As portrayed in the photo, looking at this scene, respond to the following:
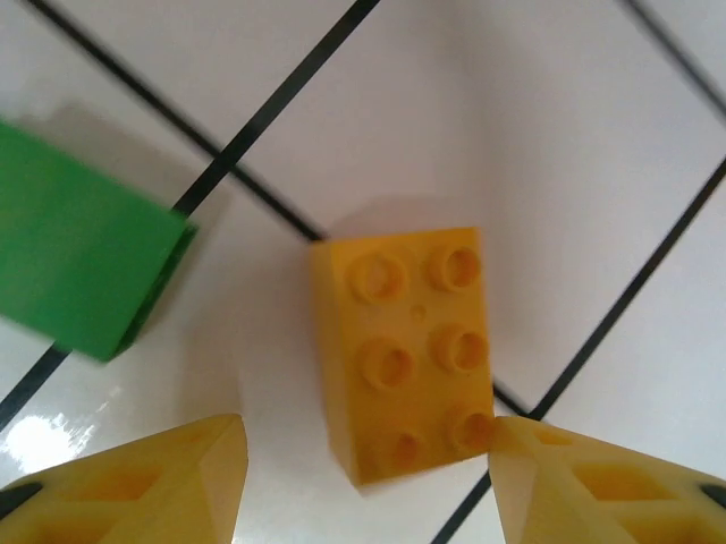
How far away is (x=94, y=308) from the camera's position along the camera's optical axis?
82 mm

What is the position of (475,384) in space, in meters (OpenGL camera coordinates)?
(0.024, -0.023, -0.092)

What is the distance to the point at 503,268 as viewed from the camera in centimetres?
11.2

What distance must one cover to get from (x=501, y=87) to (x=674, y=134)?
5.1cm

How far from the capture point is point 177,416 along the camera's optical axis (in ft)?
0.33

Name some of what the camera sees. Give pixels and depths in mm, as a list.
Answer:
- green lego [79, 272]: 81 mm
- yellow lego [403, 351]: 87 mm

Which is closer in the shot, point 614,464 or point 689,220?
point 614,464

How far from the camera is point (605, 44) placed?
11.4 centimetres

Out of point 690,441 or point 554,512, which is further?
point 690,441

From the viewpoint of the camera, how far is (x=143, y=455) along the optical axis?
7.3 cm

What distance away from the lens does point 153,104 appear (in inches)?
3.78

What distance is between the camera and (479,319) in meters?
0.09

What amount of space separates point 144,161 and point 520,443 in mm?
94

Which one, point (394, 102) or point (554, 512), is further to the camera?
point (394, 102)

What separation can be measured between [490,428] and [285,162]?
0.238ft

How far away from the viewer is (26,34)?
0.09 metres

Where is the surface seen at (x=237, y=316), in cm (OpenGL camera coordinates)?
(-2.8, -1.0, -10.1)

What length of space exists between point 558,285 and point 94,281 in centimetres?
10.5
